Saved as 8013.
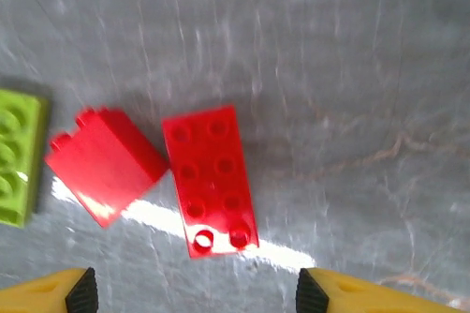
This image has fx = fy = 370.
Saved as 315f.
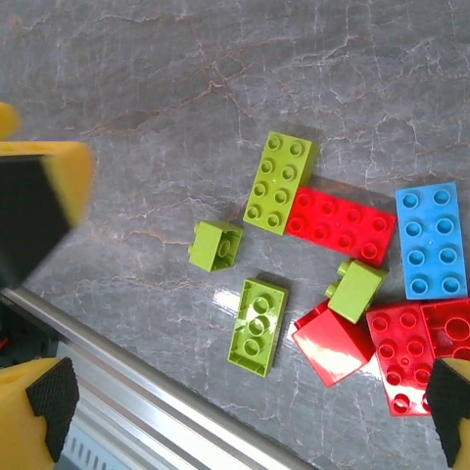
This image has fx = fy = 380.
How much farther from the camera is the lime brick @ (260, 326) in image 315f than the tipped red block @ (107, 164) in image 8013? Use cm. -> 12.6
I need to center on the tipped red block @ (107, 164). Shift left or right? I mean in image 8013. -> left
